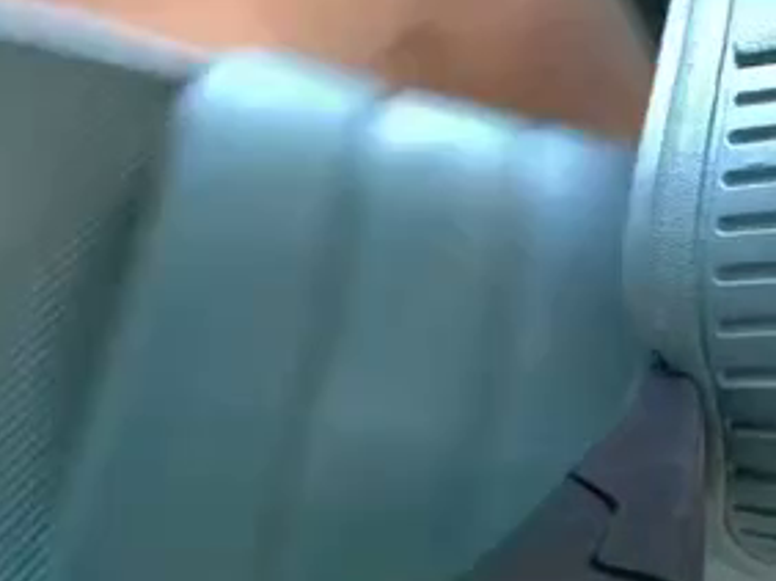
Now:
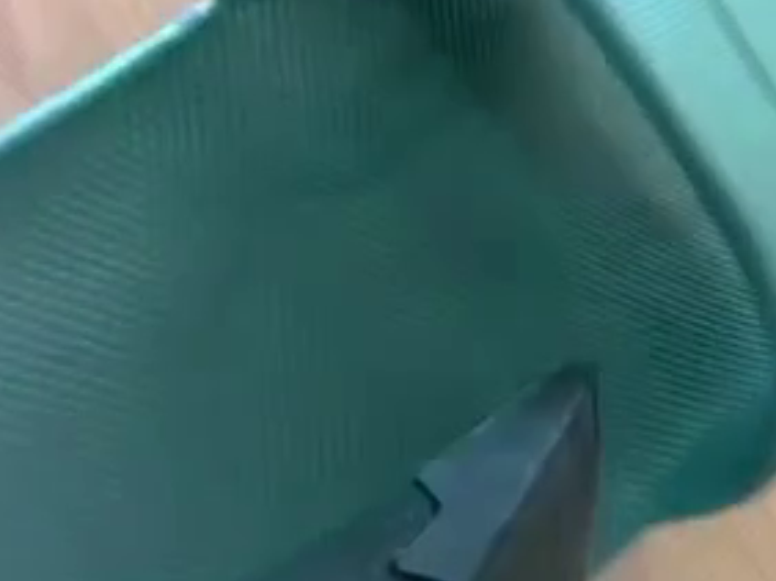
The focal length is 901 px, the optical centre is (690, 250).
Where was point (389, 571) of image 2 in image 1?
on the gripper
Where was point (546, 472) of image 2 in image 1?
on the gripper
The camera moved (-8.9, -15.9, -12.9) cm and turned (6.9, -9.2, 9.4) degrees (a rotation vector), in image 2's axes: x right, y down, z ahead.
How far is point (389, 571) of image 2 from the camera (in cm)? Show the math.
In image 1: it moves with the camera, so can't triangulate
Depth by eye ≈ 6.1 cm
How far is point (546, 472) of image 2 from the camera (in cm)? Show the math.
In image 1: it moves with the camera, so can't triangulate
Depth by eye ≈ 7.8 cm
